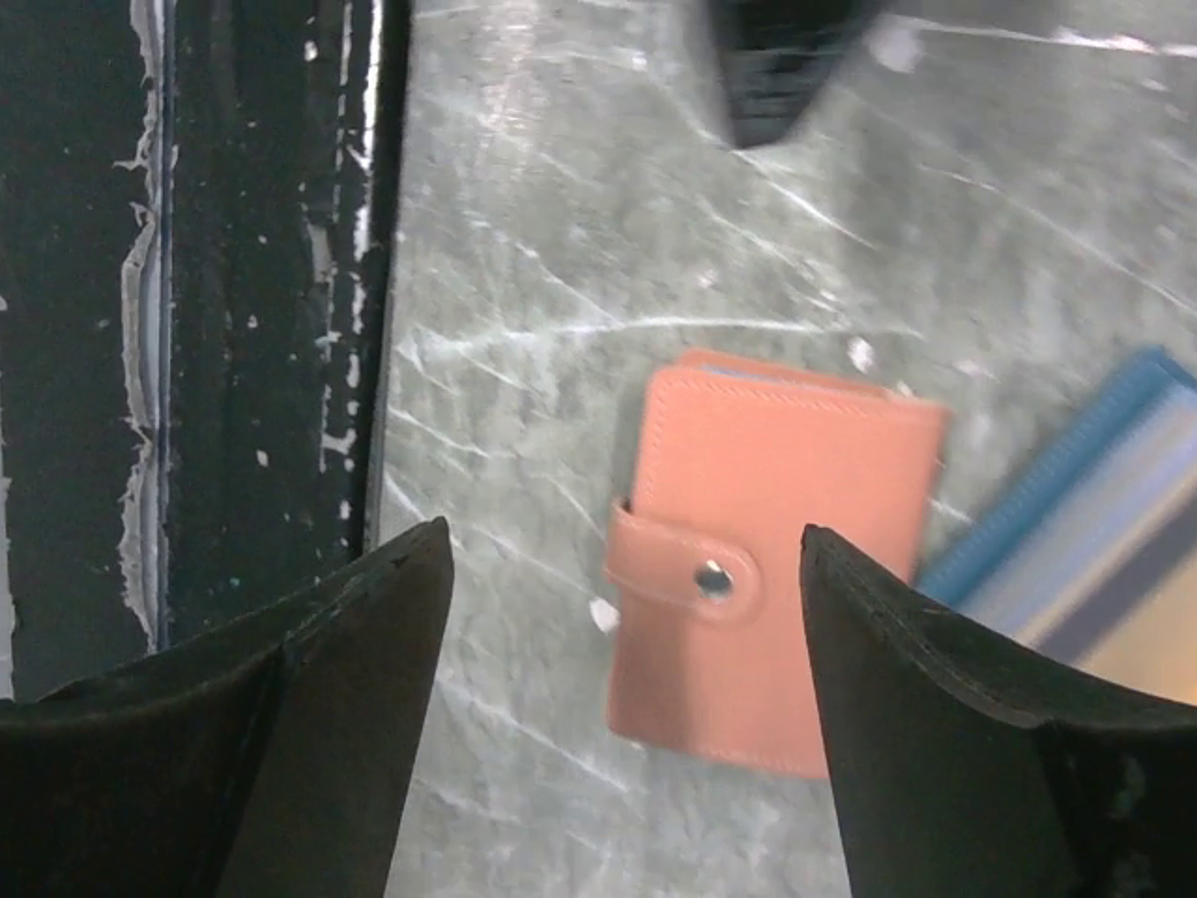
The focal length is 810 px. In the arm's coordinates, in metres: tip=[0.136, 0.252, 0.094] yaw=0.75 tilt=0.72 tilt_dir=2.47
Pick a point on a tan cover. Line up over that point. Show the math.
Tan cover: pixel (784, 448)
Where the gripper would land: (662, 477)
Gap right in the image: about 0.031 m
Gap up in the image: about 0.008 m
Image right, in the arm's axes = (cos(yaw), sin(yaw)) = (cos(0.75), sin(0.75)) = (0.732, 0.682)
Image up, in the arm's axes = (-sin(yaw), cos(yaw)) = (-0.682, 0.732)
Move = gap right * image right + gap up * image up = 0.031 * (0.732, 0.682) + 0.008 * (-0.682, 0.732) = (0.017, 0.027) m
Goal = tip + move = (0.136, 0.252) + (0.017, 0.027) = (0.153, 0.279) m
Distance to move = sqrt(0.017^2 + 0.027^2) = 0.032 m
Lined up already (within 0.02 m)? 0.032 >= 0.02, so no
